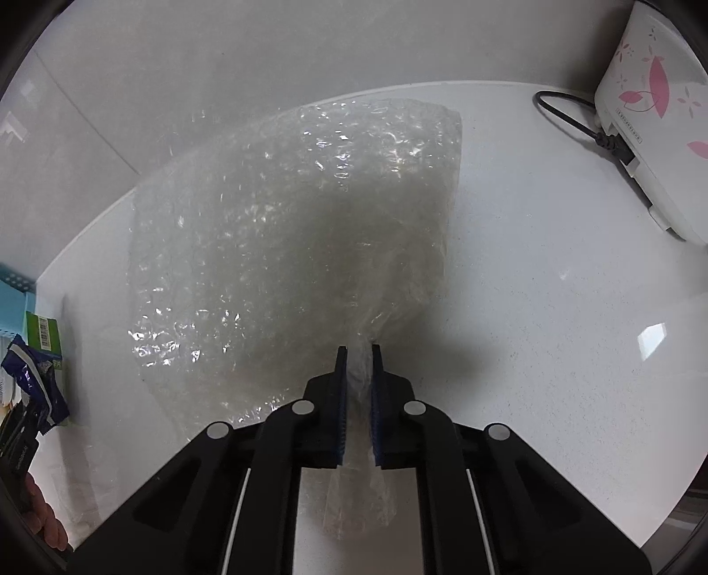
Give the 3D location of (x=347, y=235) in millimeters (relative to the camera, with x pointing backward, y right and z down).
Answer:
(-152, -8, -30)

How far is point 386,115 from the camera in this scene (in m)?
0.175

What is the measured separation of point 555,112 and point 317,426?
0.312 m

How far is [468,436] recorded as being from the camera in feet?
0.230

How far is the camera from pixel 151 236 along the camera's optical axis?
0.168 meters

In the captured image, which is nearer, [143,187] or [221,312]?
[221,312]

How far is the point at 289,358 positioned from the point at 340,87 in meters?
0.216

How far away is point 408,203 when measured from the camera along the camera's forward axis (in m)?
0.154

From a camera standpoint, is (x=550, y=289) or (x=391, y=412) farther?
(x=550, y=289)

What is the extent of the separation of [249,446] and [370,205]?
137 millimetres

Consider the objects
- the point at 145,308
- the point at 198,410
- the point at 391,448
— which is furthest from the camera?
the point at 145,308

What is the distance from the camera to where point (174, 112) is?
14.4 cm

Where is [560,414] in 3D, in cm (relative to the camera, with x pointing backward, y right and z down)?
(-12.0, 12.1, 7.6)

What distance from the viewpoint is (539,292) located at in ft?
0.457

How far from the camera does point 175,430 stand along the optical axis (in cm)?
13.1

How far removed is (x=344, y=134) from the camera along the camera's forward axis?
17.3cm

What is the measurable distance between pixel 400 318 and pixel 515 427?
0.093m

